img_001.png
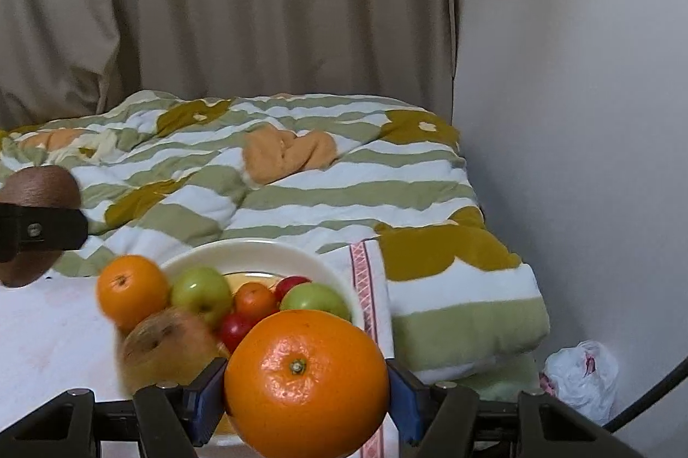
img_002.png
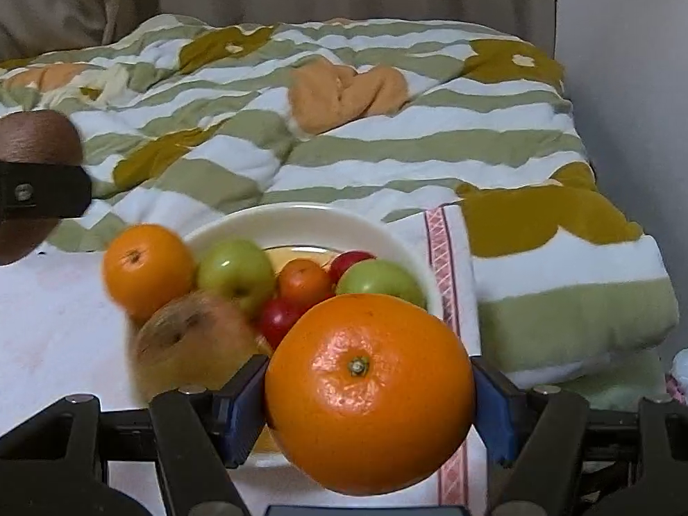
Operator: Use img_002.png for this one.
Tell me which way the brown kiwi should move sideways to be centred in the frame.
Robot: Right.
